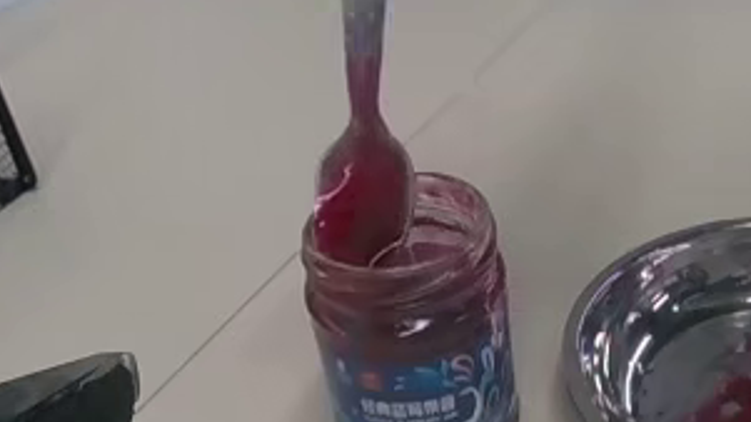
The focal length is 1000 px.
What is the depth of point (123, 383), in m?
0.102
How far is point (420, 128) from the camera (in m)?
0.476
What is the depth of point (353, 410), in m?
0.273
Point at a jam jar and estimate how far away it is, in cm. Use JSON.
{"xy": [412, 328], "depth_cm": 25.0}
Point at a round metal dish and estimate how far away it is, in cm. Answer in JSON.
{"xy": [719, 303], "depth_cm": 31.9}
